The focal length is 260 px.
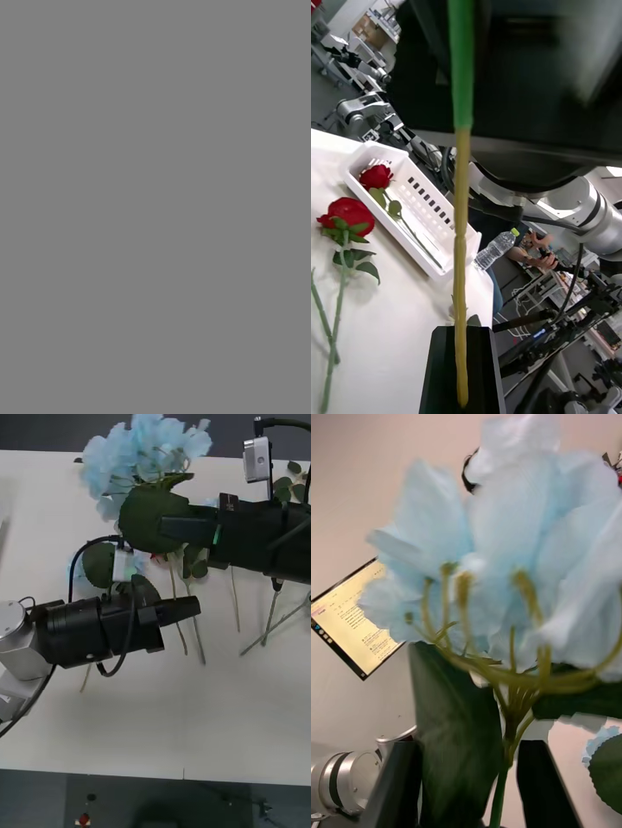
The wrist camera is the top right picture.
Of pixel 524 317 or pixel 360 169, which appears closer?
pixel 360 169

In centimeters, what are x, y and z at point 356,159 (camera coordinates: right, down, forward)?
(-24.8, -10.9, 57.9)

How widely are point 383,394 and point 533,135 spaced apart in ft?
1.161

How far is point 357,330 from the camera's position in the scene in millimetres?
341

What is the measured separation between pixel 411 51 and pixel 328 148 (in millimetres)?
685

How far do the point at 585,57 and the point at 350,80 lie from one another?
18.944ft

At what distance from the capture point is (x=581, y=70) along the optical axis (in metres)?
0.079

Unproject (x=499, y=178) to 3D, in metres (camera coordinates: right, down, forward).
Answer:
(0.022, -0.019, 0.162)

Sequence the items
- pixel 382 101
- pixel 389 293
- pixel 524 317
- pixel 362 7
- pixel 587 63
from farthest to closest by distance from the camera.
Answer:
1. pixel 362 7
2. pixel 382 101
3. pixel 524 317
4. pixel 389 293
5. pixel 587 63

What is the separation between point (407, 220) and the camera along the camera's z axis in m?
0.721

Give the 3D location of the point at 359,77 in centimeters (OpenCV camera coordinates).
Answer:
(-203.4, -250.6, 484.1)

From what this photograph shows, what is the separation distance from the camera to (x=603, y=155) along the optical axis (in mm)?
88

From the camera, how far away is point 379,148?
0.632 metres

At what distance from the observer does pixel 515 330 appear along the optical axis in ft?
9.659

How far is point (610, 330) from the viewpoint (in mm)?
2563

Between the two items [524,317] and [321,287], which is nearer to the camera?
[321,287]

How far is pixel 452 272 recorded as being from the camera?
57.3 cm

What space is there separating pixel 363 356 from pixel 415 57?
0.352 metres

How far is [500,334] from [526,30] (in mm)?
2856

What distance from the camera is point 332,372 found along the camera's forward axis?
0.277 meters

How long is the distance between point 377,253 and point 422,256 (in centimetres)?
10.0

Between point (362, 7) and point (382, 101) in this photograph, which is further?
point (362, 7)

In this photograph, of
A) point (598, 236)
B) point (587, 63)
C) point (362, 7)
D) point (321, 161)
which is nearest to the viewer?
point (587, 63)
